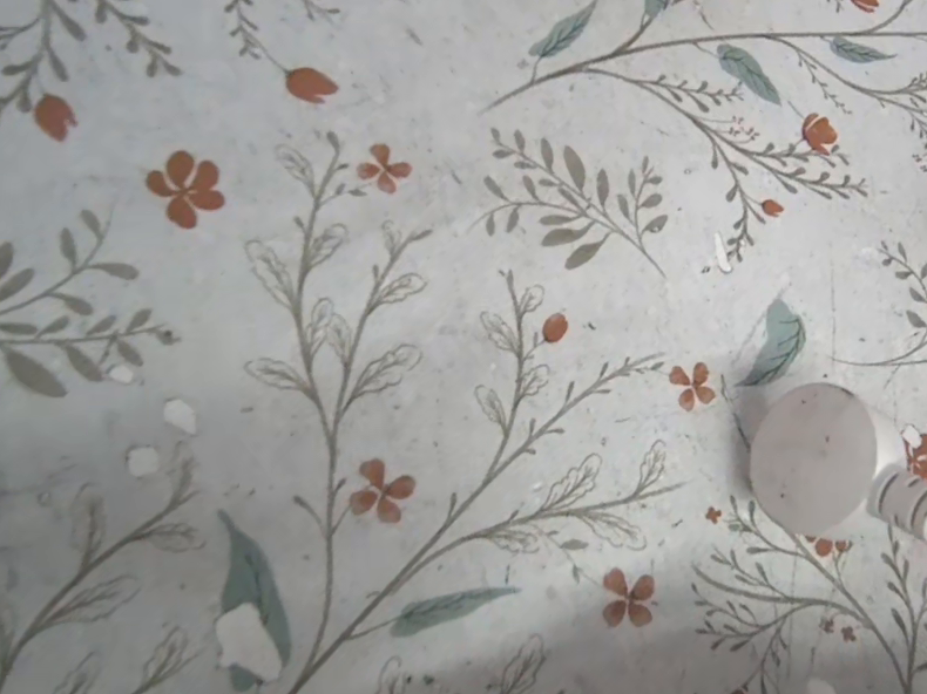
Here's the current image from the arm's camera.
<question>Turning the image 90 degrees counterclockwise, in which half would the plug land, bottom or top?</question>
<answer>top</answer>
<question>I want a half-size crop that includes the plug. Which half do I discard, right or left?</question>
<answer>left</answer>
